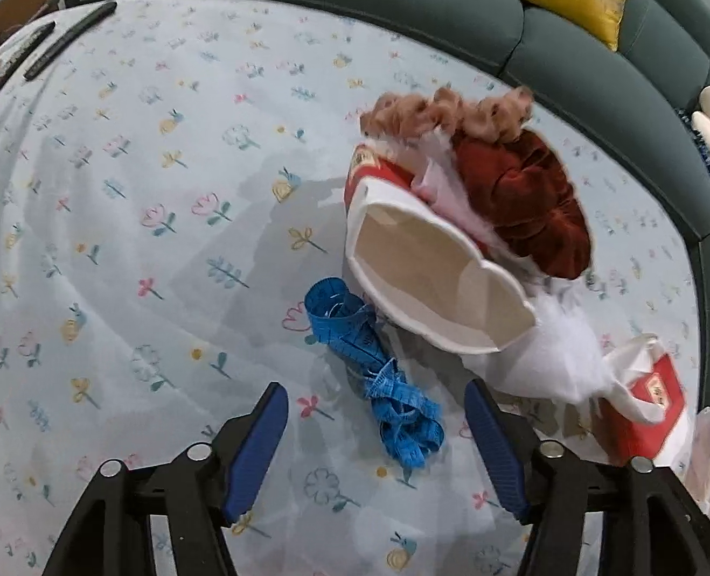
The range from the camera to the crumpled blue tape measure at (374, 373) is 13.1 cm.
The depth of the red-and-white paper cup at (427, 276) is 10.1 cm.
Comparing how far point (365, 549) and the tablecloth at (104, 271) are from the camera, the nearer is point (365, 549).
